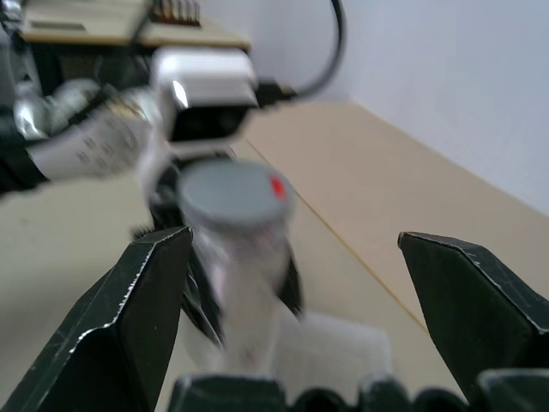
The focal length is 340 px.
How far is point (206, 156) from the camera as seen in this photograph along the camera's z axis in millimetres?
198

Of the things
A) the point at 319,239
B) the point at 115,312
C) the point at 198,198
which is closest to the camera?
the point at 115,312

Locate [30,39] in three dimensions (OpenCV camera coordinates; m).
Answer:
(-0.651, -0.454, 0.910)

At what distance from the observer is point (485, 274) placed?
0.222 ft

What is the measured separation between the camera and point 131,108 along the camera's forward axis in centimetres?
24.0

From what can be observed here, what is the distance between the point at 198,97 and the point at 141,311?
0.109 m

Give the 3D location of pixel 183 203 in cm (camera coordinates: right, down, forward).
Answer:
(-3.6, -0.1, 14.2)

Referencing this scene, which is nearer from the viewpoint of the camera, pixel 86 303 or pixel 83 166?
pixel 86 303

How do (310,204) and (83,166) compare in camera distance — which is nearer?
(83,166)

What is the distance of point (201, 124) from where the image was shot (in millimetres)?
164

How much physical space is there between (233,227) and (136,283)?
7.4 cm

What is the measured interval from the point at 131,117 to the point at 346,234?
12.69 inches

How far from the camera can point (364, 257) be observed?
435 mm

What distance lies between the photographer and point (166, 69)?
0.488 feet

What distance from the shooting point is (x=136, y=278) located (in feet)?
0.217

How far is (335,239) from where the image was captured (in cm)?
45.6

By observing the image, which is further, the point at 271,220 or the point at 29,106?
the point at 29,106

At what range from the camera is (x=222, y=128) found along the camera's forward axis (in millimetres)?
175

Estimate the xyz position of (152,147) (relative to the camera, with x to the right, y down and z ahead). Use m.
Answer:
(-0.069, -0.034, 0.199)

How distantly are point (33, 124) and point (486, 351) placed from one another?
272mm

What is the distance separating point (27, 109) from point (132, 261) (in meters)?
0.223

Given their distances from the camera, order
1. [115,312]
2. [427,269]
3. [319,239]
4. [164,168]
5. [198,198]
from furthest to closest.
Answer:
[319,239], [164,168], [198,198], [427,269], [115,312]

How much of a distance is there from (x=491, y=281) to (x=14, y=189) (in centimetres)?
29.6
